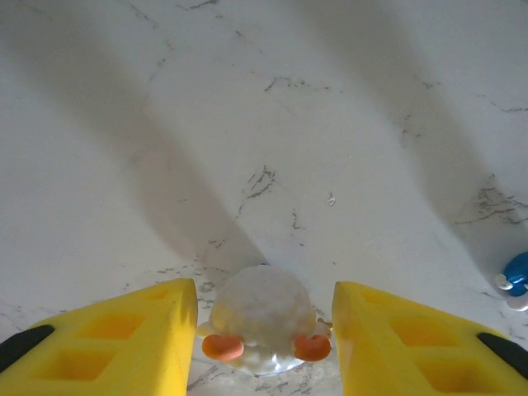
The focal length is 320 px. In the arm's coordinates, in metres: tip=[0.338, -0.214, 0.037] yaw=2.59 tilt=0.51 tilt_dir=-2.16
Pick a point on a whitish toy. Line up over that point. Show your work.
Whitish toy: pixel (262, 309)
Going straight down, the gripper lands at: (266, 297)
Offset right in the picture ≈ -0.001 m
Offset up in the picture ≈ 0.001 m
Picture right, in the arm's axes = (cos(yaw), sin(yaw)) = (cos(2.59), sin(2.59)) = (-0.852, 0.524)
Picture up, in the arm's axes = (-sin(yaw), cos(yaw)) = (-0.524, -0.852)
Move = offset right × picture right + offset up × picture up = -0.001 × (-0.852, 0.524) + 0.001 × (-0.524, -0.852) = (0.000, -0.001) m
Target = tip + move = (0.338, -0.214) + (0.000, -0.001) = (0.338, -0.215) m
Length of the move = √(0.000² + (-0.001)²) = 0.001 m
Lined up already (within 0.02 m)? 0.001 < 0.02, so yes
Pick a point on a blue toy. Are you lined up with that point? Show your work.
Blue toy: pixel (517, 276)
Going straight down, the gripper lands at: (266, 297)
Offset right in the picture ≈ 0.088 m
Offset up in the picture ≈ 0.002 m
Picture right, in the arm's axes = (cos(yaw), sin(yaw)) = (cos(2.59), sin(2.59)) = (-0.852, 0.524)
Picture up, in the arm's axes = (-sin(yaw), cos(yaw)) = (-0.524, -0.852)
Move = offset right × picture right + offset up × picture up = 0.088 × (-0.852, 0.524) + 0.002 × (-0.524, -0.852) = (-0.076, 0.044) m
Target = tip + move = (0.338, -0.214) + (-0.076, 0.044) = (0.262, -0.170) m
Length of the move = √((-0.076)² + 0.044²) = 0.088 m
Lined up (within 0.02 m)? 0.088 ≥ 0.02, so no
